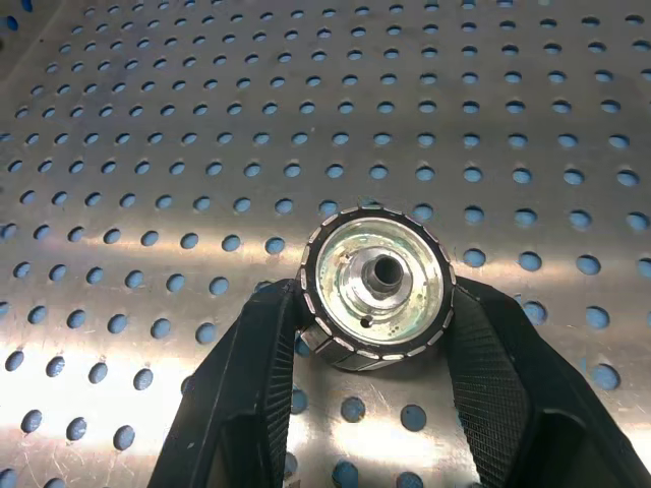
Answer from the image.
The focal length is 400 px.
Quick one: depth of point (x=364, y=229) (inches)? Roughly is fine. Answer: Its depth is about 4 inches.
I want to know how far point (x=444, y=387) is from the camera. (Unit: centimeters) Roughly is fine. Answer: Depth: 11 centimeters.
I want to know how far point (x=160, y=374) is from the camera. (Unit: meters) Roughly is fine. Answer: Looks like 0.12 meters.
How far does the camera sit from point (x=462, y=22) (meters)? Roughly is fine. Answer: 0.18 meters or so.
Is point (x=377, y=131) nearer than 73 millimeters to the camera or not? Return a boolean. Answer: false
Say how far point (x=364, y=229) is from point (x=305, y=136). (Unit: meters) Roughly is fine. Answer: Around 0.07 meters, point to point.
